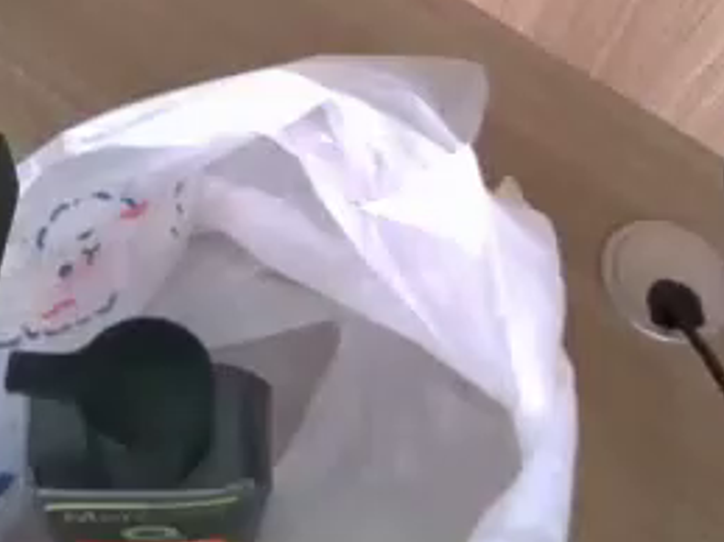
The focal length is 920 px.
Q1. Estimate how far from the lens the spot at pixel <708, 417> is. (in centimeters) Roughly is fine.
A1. About 36 centimeters.

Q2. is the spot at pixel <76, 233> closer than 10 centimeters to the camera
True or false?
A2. False.

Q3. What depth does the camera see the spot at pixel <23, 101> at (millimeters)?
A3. About 360 millimeters.

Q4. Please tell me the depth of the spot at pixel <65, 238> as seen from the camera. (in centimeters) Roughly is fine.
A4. About 29 centimeters.

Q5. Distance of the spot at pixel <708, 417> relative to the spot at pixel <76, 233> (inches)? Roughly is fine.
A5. About 10 inches.

